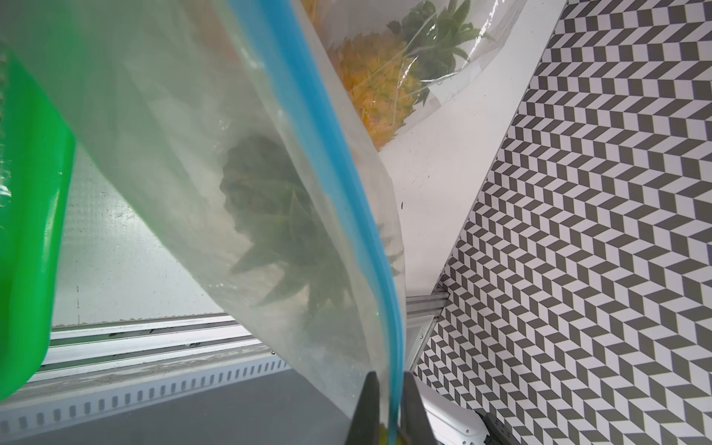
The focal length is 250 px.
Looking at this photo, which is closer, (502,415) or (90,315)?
(90,315)

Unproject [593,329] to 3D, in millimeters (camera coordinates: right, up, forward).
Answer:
(397, -158, 448)

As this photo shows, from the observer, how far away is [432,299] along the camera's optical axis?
0.66m

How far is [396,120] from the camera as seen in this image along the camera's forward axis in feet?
0.82

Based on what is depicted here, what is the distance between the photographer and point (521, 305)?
1.789ft

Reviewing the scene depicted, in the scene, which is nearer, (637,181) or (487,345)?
(637,181)

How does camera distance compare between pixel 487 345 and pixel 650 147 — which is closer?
pixel 650 147

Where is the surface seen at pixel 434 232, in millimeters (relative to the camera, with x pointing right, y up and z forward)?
(137, 7, 554)

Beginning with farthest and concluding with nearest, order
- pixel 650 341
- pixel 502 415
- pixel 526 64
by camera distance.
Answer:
1. pixel 502 415
2. pixel 526 64
3. pixel 650 341

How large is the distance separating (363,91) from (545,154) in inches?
18.95

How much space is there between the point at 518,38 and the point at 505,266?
1.366 feet

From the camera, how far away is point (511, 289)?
1.846 ft

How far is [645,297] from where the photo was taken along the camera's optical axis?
400 mm

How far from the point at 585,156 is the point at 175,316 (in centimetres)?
70.9

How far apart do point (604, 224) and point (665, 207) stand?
0.250 feet

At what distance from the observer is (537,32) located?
0.45 m

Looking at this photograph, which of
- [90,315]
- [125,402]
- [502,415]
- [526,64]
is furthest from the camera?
[502,415]

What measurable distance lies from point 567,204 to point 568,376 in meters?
0.31

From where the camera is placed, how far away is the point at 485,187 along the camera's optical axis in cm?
61.9

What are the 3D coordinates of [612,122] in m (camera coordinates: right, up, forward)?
(0.425, 0.191, 0.441)

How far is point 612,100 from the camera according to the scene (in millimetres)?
442

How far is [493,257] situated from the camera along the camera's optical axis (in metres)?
0.60

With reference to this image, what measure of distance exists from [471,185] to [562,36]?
0.33m
